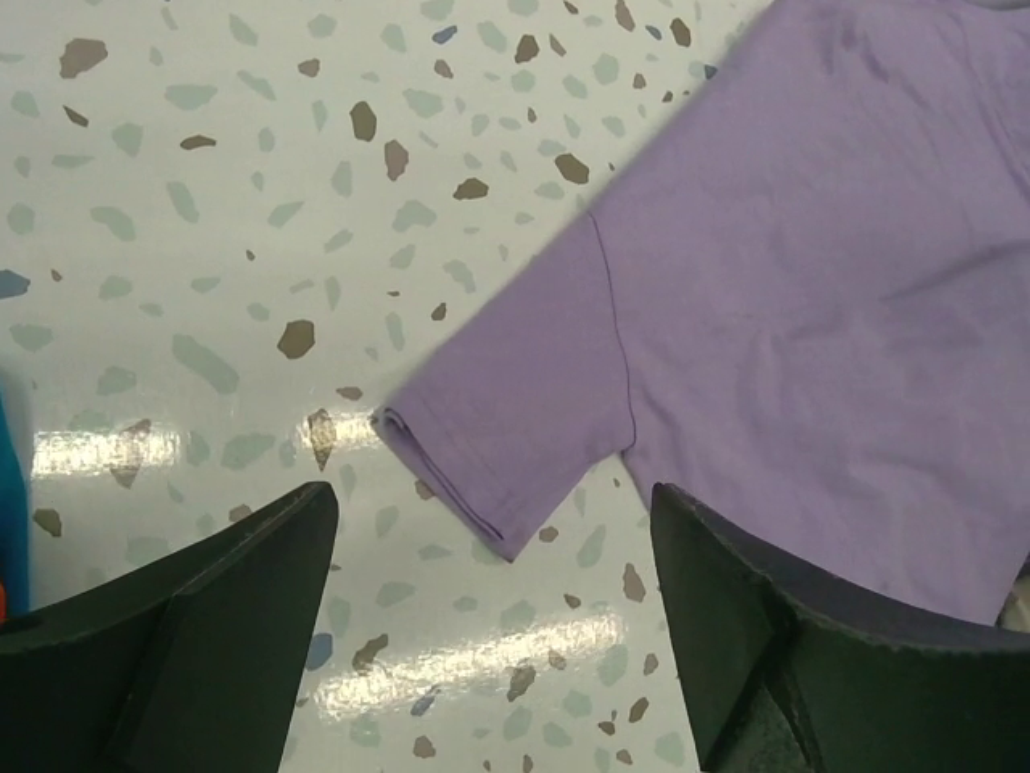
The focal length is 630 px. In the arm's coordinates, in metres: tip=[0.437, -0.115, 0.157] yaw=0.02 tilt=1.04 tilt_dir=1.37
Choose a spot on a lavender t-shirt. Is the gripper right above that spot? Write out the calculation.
Lavender t-shirt: pixel (784, 314)
Spot straight below the gripper: (388, 494)
Gap right in the picture ≈ 0.239 m
Gap up in the picture ≈ 0.109 m
Picture right, in the arm's axes = (cos(yaw), sin(yaw)) = (cos(0.02), sin(0.02)) = (1.000, 0.020)
Picture up, in the arm's axes = (-sin(yaw), cos(yaw)) = (-0.020, 1.000)
Move = gap right × picture right + gap up × picture up = 0.239 × (1.000, 0.020) + 0.109 × (-0.020, 1.000) = (0.237, 0.114) m
Target = tip + move = (0.437, -0.115) + (0.237, 0.114) = (0.674, -0.001) m
Distance to move = √(0.237² + 0.114²) = 0.263 m
Lined up (within 0.02 m)? 0.263 ≥ 0.02, so no
